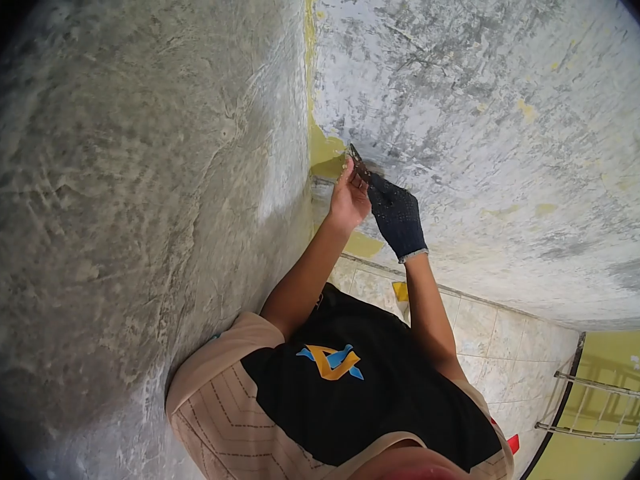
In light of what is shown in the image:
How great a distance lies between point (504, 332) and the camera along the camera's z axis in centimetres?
139.4

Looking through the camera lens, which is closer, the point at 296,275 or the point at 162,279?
the point at 162,279

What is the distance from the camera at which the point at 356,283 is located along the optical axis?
1.471 metres

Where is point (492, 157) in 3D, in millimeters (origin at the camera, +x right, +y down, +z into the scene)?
(279, -136, 309)

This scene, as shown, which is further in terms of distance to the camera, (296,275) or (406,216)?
(296,275)

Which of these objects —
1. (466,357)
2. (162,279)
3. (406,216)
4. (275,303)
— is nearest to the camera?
(162,279)

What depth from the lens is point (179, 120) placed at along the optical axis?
4.37 inches

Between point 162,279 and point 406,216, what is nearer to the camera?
point 162,279

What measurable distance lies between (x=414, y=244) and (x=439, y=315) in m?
0.148

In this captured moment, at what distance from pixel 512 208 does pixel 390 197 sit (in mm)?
292

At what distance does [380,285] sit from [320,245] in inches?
43.35

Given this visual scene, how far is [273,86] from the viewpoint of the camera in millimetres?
212

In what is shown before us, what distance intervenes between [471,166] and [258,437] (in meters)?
0.476

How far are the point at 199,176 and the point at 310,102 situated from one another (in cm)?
28.2

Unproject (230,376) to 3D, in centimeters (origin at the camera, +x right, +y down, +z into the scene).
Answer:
(-7.8, 11.8, 17.9)

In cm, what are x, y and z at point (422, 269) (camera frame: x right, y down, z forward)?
(17.0, 4.9, 38.0)

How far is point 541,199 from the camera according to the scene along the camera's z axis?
0.330 metres

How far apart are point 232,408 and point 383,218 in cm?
34.0

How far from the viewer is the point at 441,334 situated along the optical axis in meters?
0.384

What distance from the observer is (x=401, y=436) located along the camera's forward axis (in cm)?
14.7

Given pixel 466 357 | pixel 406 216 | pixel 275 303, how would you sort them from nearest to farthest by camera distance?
pixel 406 216 < pixel 275 303 < pixel 466 357

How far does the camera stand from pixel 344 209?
476 mm

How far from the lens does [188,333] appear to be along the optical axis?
0.196 meters
